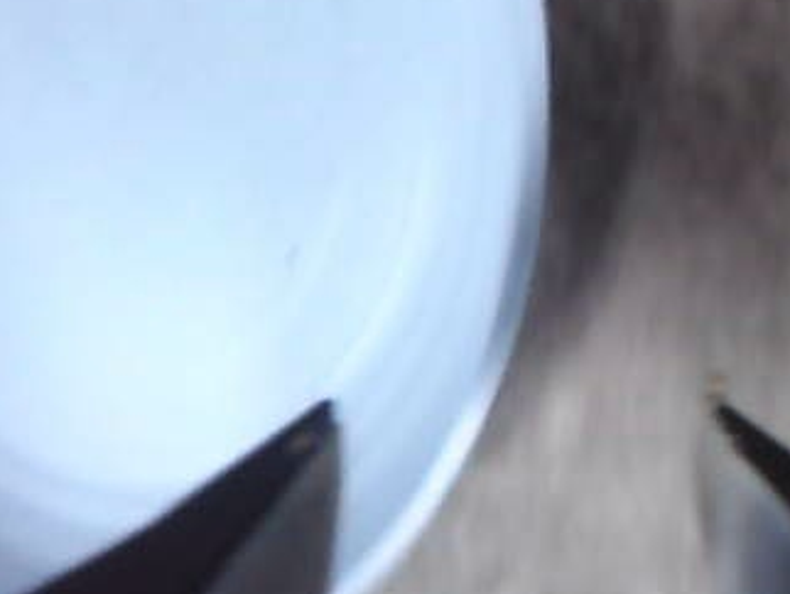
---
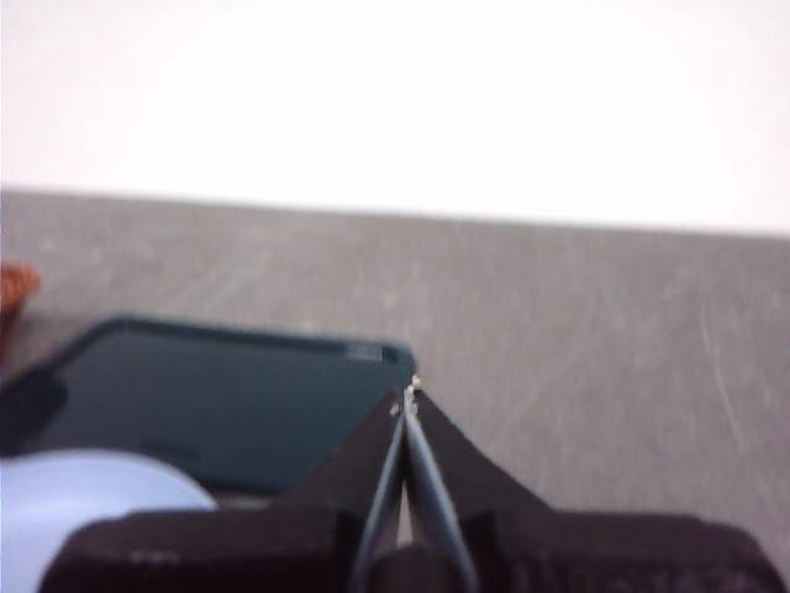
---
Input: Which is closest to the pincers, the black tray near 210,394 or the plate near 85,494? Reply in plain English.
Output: Should be the plate.
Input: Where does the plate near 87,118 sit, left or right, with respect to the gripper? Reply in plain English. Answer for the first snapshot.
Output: That's left.
